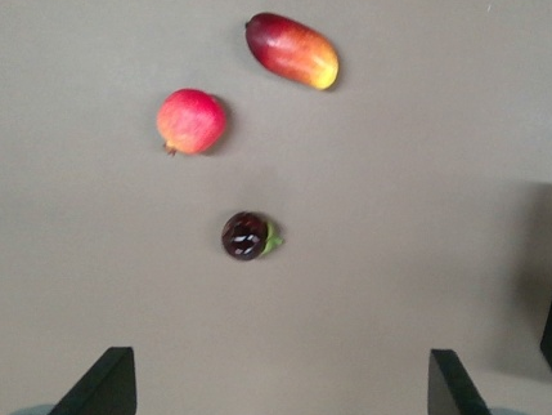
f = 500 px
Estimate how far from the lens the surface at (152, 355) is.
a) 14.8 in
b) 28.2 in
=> b
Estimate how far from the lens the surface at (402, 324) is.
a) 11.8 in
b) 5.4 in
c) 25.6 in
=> c
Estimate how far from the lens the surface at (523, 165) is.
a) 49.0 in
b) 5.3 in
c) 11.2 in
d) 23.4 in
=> d
